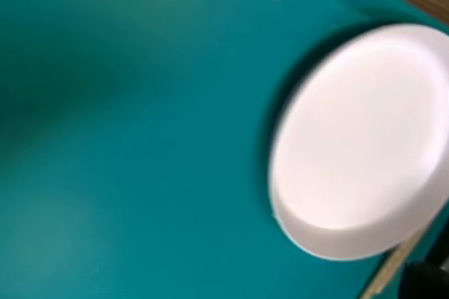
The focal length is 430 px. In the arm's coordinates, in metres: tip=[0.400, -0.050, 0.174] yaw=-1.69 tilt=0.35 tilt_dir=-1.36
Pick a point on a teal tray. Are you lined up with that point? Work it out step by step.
Teal tray: pixel (122, 50)
Spot straight below the gripper: (96, 85)
Offset right in the picture ~ 0.016 m
Offset up in the picture ~ 0.020 m
Picture right, in the arm's axes = (cos(yaw), sin(yaw)) = (cos(-1.69), sin(-1.69)) = (-0.119, -0.993)
Picture up, in the arm's axes = (-sin(yaw), cos(yaw)) = (0.993, -0.119)
Move = offset right * picture right + offset up * picture up = 0.016 * (-0.119, -0.993) + 0.020 * (0.993, -0.119) = (0.018, -0.018) m
New position = tip + move = (0.400, -0.050) + (0.018, -0.018) = (0.418, -0.068) m
Distance to move = sqrt(0.018**2 + (-0.018)**2) = 0.025 m
Lined up (within 0.02 m)? 0.025 >= 0.02, so no
